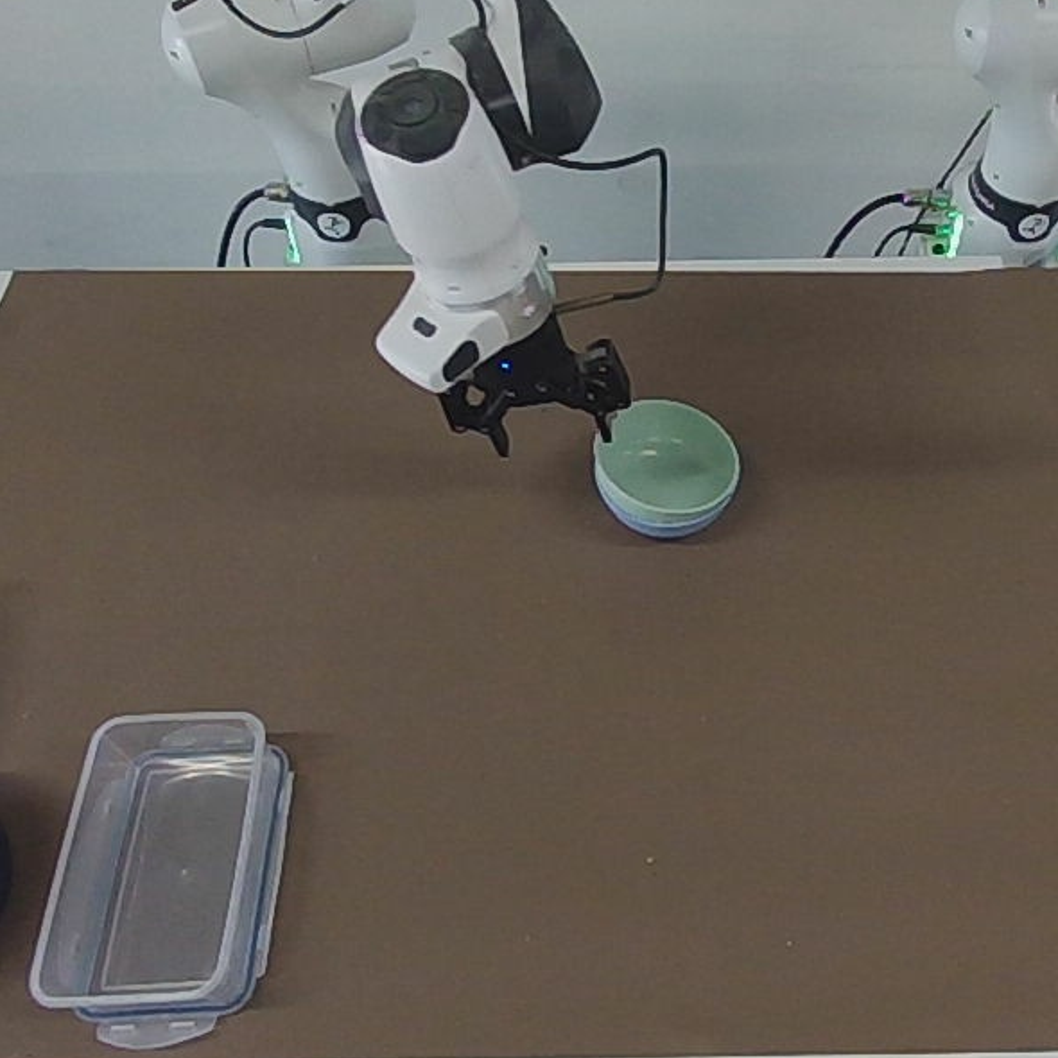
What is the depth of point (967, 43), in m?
1.14
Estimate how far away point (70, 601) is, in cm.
98.9
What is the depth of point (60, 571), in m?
1.01
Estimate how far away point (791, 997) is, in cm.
80.9
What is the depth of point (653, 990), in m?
0.81
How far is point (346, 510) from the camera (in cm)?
105.2
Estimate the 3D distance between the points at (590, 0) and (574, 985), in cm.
136.9
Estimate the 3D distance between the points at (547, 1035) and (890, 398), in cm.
67.9
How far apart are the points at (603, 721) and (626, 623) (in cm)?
9.5
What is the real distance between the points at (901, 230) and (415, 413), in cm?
70.3
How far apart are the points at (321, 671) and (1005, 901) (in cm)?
59.5
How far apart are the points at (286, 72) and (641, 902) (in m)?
0.87
